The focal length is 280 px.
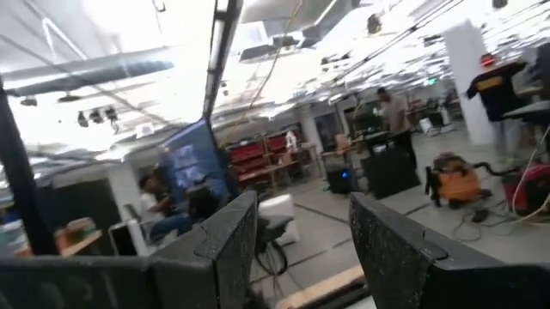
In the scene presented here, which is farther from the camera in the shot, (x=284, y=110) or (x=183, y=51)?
(x=284, y=110)

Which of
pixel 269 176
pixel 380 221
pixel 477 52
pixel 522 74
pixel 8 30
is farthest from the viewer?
pixel 269 176

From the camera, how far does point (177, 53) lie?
3.35 m

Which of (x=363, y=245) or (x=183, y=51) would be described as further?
(x=183, y=51)

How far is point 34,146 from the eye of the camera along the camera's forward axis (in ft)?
13.89

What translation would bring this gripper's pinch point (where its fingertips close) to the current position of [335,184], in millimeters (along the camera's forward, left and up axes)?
(5476, -1162, -561)

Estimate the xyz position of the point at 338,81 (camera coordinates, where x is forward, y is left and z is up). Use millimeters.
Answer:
(5516, -1212, 1472)

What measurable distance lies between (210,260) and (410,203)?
15.096ft

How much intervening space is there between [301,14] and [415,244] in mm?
3569

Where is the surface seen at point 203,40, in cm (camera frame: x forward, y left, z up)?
(326.0, 86.9, 135.8)

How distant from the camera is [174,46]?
10.639 feet

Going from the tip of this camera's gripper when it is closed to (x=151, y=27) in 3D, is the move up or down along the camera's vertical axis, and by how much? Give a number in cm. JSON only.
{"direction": "up", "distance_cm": 137.8}

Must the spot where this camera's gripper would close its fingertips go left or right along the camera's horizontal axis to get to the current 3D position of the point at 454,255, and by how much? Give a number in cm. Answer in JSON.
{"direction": "right", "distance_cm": 2.8}

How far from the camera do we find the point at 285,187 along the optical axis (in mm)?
5601

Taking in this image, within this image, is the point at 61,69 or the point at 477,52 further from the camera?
the point at 477,52

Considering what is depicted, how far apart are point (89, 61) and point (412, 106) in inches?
211.69

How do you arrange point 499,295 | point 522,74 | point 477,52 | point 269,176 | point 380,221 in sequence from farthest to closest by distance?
point 269,176
point 477,52
point 522,74
point 380,221
point 499,295

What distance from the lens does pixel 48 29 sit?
2.66 metres

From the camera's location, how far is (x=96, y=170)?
4.62m

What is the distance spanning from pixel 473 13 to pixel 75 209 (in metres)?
6.56

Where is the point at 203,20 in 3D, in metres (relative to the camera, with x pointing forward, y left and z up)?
(2.925, 0.781, 1.439)

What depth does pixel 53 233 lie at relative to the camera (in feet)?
1.98

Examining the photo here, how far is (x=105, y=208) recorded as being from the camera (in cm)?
439.7

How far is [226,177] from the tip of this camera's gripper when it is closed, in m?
0.96

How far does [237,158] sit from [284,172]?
0.95 m

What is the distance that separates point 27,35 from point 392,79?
5.42 meters

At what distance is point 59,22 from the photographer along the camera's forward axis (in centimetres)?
261.2
